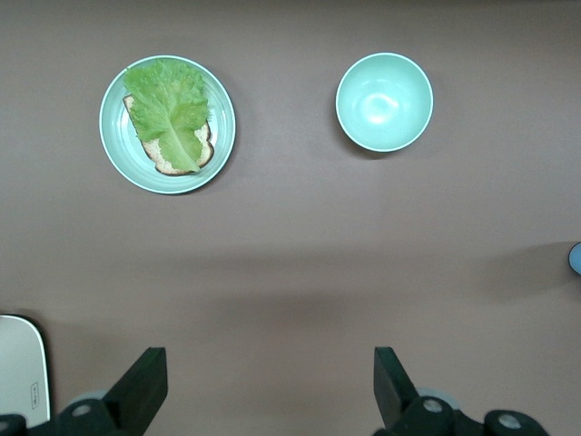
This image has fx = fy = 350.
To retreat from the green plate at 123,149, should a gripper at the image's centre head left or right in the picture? right
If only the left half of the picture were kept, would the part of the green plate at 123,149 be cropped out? no
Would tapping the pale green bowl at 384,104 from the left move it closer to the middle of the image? no
